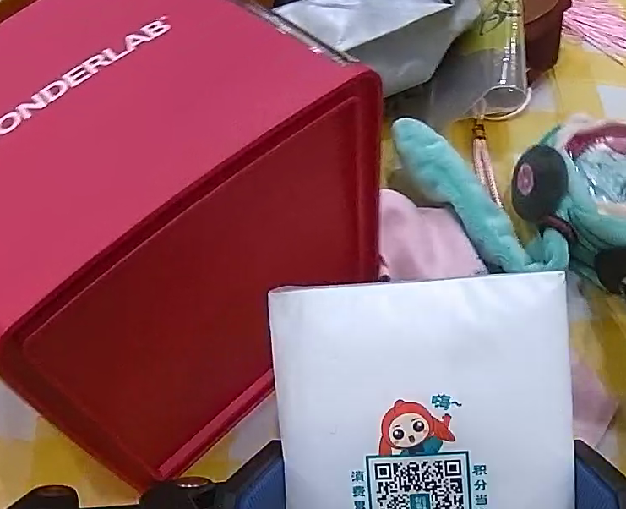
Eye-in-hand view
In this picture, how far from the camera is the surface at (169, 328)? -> 16.1cm
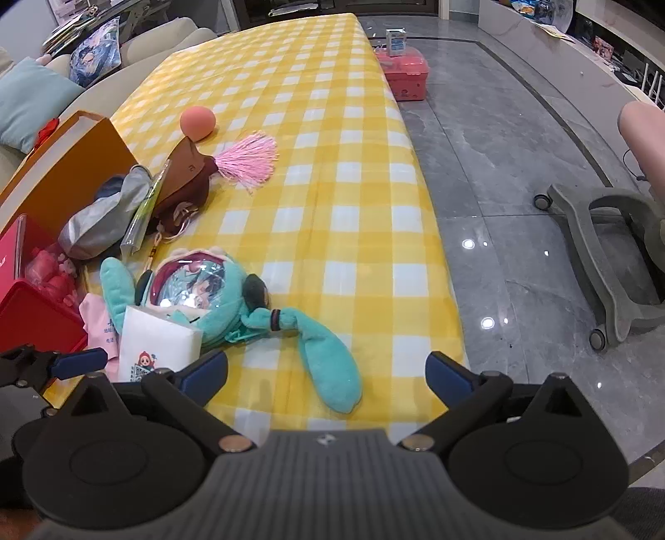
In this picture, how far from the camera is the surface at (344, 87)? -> 40.5cm
